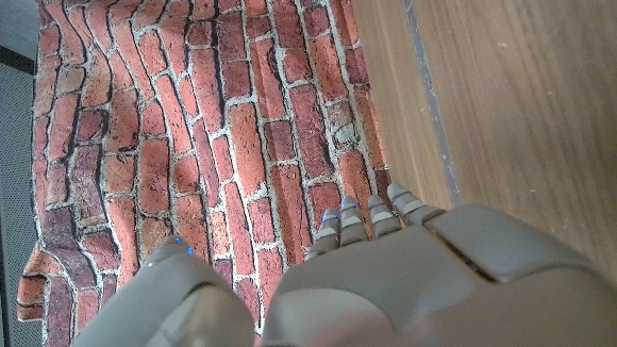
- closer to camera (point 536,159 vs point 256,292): point 536,159
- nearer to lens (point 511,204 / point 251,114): point 511,204
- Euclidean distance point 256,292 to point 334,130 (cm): 34.1
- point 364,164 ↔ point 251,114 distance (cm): 25.8
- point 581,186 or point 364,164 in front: point 581,186
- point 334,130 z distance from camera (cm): 49.8
